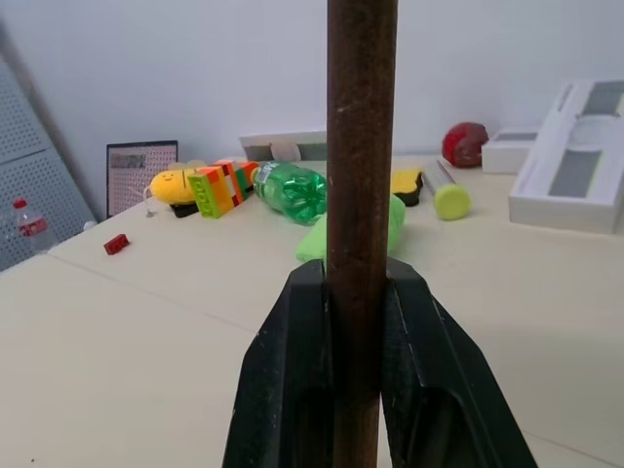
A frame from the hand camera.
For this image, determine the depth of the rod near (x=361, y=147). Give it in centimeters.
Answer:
7.0
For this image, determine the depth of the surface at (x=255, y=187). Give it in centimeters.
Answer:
52.1
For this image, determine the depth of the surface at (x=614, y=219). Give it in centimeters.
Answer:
30.1
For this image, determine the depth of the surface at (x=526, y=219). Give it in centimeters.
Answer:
34.6
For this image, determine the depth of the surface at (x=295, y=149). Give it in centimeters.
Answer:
61.1
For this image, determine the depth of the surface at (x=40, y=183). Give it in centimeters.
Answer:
122.3
